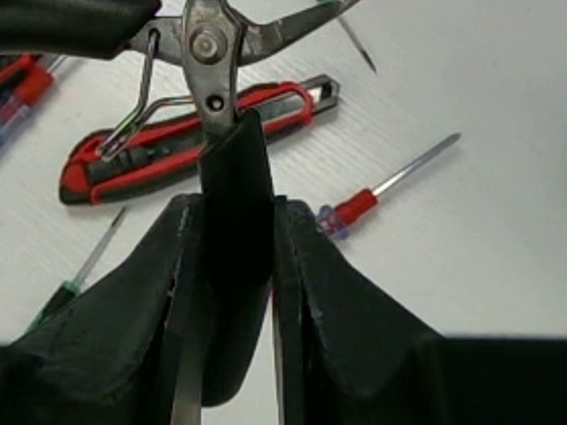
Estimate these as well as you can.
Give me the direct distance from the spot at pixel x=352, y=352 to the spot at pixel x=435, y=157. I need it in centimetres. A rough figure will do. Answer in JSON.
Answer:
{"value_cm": 36}
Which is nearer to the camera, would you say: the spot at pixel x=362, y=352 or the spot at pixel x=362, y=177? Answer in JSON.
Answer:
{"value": "spot at pixel x=362, y=352"}
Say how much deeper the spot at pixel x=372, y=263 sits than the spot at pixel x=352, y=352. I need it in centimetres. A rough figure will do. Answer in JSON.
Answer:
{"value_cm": 34}
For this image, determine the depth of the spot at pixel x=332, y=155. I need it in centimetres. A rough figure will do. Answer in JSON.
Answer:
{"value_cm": 43}
